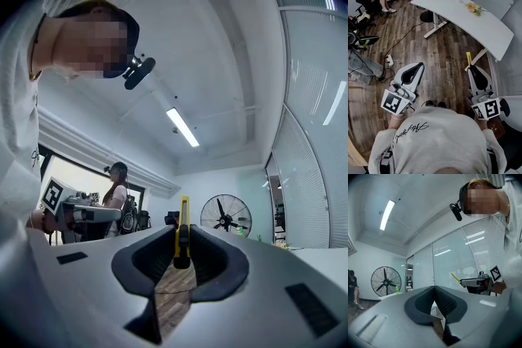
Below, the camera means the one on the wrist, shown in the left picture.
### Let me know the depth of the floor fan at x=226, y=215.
1337 mm

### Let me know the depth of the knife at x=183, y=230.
99 mm

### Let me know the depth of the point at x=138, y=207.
2980 mm

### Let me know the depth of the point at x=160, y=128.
2836 mm

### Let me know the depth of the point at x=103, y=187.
2310 mm

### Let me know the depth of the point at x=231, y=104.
1989 mm

